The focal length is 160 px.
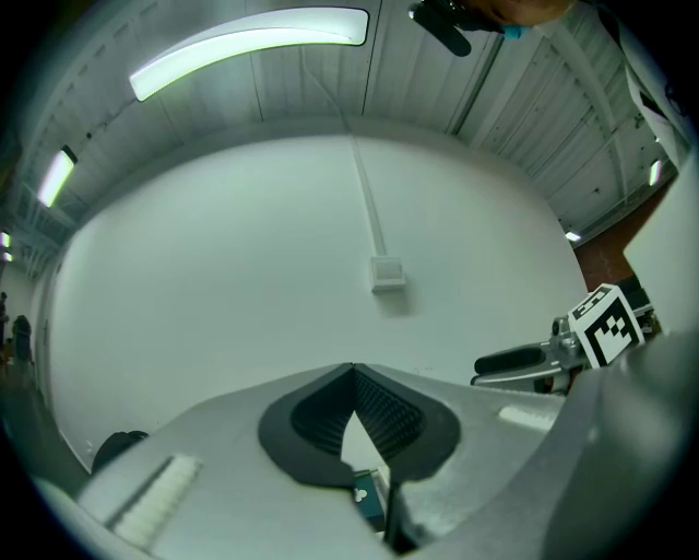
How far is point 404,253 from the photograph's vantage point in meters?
0.480

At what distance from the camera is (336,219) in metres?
0.499

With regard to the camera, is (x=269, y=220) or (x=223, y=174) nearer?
(x=269, y=220)

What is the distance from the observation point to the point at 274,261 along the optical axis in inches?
17.07

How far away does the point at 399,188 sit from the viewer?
1.901 feet

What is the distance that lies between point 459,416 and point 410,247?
0.494 meters

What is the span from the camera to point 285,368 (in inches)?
13.68

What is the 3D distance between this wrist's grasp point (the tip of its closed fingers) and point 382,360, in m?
0.305

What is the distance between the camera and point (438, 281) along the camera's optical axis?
460 millimetres

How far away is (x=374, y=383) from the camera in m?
0.082

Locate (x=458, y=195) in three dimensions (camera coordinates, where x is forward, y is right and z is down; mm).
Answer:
(620, 490, -395)

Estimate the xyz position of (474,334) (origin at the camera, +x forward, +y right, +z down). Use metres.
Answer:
(0.416, 0.374, 0.156)

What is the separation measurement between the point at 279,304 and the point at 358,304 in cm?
20.3

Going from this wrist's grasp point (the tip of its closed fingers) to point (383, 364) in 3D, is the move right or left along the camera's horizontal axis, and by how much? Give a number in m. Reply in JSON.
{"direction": "right", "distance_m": 0.073}

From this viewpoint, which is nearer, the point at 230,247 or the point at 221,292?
the point at 221,292

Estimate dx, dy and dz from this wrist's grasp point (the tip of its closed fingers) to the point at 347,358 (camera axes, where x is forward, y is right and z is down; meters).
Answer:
(0.259, -0.014, 0.126)

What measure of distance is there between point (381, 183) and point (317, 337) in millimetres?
590

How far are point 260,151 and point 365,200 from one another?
60.2cm

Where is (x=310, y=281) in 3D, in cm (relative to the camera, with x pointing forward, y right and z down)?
(42.4, -10.4, -0.1)

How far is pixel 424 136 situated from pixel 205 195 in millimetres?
1278

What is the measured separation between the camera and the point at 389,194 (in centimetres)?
56.1

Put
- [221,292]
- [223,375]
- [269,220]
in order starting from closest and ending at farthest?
[223,375] < [221,292] < [269,220]

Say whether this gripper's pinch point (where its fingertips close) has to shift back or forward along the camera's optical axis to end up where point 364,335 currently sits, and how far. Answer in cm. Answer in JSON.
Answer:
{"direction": "forward", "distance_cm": 28.2}

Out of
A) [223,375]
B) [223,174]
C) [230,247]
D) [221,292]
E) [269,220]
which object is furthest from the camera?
[223,174]

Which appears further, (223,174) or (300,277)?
(223,174)

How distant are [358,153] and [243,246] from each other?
63.4cm

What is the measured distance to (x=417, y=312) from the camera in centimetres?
42.3
